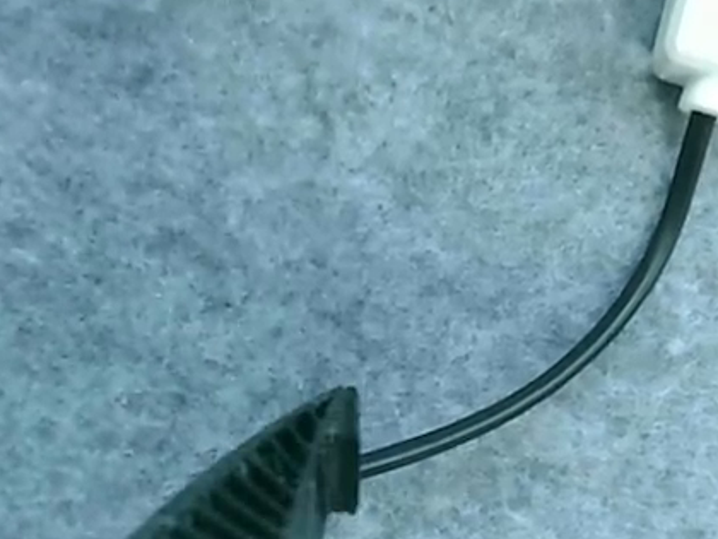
Prompt: Depth comparison between point (303, 334) and point (341, 438): which is farther?
1: point (303, 334)
2: point (341, 438)
Response: 1: point (303, 334)

Prompt: the depth at point (24, 355)?
1: 0.07m
2: 0.16m
3: 0.04m
4: 0.10m
Response: 2: 0.16m

Prompt: Where along the depth axis is point (183, 16), counting from the camera?
1: 0.35m
2: 0.71m
3: 0.08m
4: 0.17m
Response: 4: 0.17m

Prompt: Point (72, 392): less than 0.087m from camera?
1: No
2: Yes
Response: 1: No

Prompt: Range to point (537, 161)?
1: 0.16m
2: 0.26m
Response: 1: 0.16m

Prompt: the depth at point (561, 493)?
1: 0.05m
2: 0.09m
3: 0.15m
4: 0.03m
Response: 3: 0.15m

